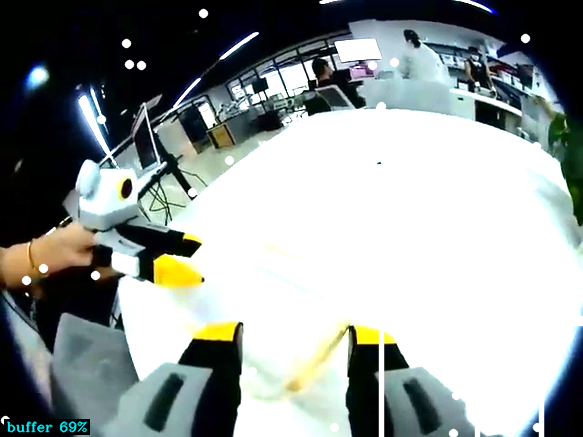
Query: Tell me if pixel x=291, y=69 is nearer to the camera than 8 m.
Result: Yes
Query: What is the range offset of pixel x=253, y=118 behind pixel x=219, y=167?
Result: About 1.066 m
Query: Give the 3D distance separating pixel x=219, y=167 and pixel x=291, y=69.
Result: About 3.423 m
